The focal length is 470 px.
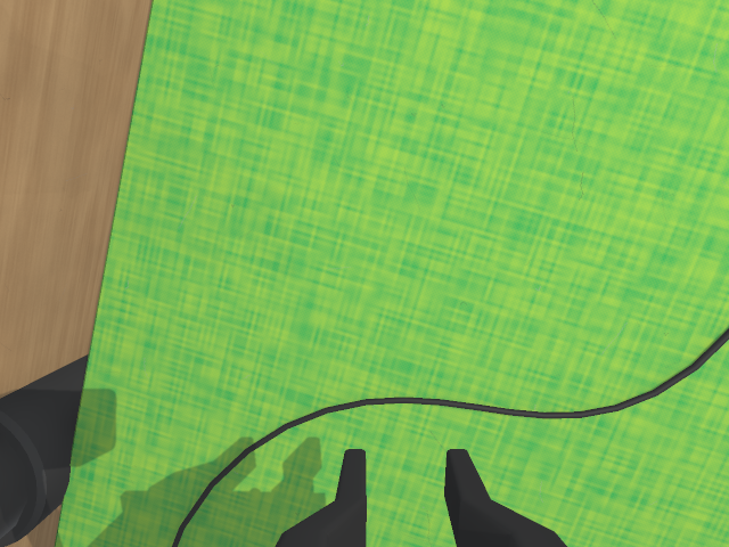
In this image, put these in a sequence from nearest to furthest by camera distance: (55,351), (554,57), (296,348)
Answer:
(554,57)
(296,348)
(55,351)

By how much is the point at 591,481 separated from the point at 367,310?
0.471ft

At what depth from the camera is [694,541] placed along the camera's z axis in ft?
0.780

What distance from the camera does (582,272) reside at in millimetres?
220

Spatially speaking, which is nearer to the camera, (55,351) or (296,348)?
(296,348)

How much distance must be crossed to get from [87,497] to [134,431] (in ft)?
0.174

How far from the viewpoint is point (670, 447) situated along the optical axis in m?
0.230

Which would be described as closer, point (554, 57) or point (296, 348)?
point (554, 57)

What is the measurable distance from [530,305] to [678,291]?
0.067 meters

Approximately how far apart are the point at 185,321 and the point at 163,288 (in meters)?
0.020

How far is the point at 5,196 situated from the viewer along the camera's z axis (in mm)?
214

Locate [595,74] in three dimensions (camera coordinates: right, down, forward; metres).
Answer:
(0.101, -0.087, 0.205)

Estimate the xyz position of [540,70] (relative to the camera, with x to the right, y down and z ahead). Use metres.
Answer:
(0.078, -0.090, 0.207)

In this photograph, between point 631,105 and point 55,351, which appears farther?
point 55,351

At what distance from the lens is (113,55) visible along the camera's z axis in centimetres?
25.6

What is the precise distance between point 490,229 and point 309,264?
89mm

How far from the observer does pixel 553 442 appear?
236 millimetres

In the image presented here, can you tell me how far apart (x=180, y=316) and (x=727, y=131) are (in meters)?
0.271

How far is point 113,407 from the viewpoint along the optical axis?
25.5 cm

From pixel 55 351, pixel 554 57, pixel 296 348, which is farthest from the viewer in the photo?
pixel 55 351

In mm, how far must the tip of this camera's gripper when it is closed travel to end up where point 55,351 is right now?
243

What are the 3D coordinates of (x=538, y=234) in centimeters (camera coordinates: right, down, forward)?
(8.1, -1.8, 21.9)

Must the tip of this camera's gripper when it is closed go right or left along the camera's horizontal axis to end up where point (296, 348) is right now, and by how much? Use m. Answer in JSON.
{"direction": "left", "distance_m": 0.047}

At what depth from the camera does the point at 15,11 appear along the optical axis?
192mm

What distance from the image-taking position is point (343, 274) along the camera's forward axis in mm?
231

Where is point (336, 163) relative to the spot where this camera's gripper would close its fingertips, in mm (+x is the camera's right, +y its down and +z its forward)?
(-26, -114, 79)
